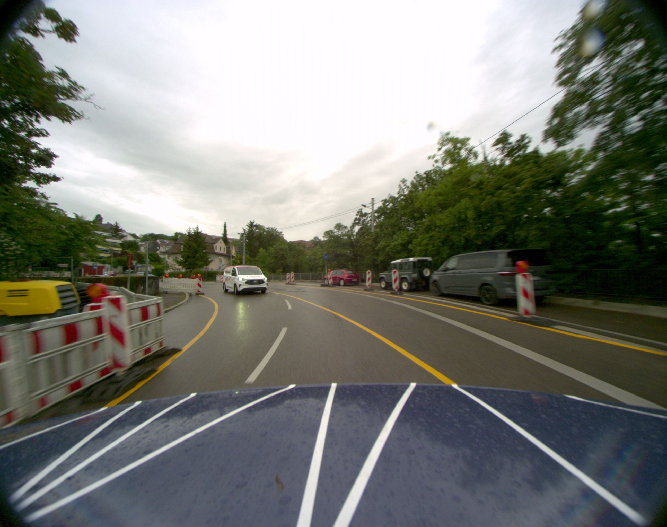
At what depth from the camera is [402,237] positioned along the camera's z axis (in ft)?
66.5

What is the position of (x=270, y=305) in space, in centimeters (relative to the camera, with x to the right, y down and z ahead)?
(-302, 186, 1107)

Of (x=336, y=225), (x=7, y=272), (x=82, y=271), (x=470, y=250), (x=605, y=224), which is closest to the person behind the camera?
(x=7, y=272)

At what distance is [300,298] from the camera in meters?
12.9

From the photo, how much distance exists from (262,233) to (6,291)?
75.5m

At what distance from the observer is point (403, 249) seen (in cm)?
1943

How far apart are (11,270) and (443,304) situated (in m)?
13.8

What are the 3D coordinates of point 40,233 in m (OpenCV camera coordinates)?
(-8.98, -0.99, 7.15)

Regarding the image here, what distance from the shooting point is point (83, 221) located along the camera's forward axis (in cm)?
760

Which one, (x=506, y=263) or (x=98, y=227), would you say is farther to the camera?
(x=98, y=227)

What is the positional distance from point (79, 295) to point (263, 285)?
898 centimetres

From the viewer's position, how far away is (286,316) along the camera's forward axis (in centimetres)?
822

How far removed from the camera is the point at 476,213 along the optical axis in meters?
14.0

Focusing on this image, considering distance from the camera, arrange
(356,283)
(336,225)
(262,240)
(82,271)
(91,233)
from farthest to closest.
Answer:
1. (262,240)
2. (82,271)
3. (336,225)
4. (356,283)
5. (91,233)

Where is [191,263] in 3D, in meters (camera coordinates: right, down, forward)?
(-31.69, -0.57, 51.76)

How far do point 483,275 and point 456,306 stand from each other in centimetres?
167

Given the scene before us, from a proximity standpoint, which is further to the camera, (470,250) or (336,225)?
(336,225)

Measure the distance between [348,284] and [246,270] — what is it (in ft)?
28.3

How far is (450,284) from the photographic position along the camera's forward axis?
32.5 ft

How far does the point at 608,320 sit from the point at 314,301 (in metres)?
10.0

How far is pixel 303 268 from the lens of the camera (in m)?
68.1

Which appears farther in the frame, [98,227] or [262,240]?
[262,240]

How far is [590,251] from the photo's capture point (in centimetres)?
939
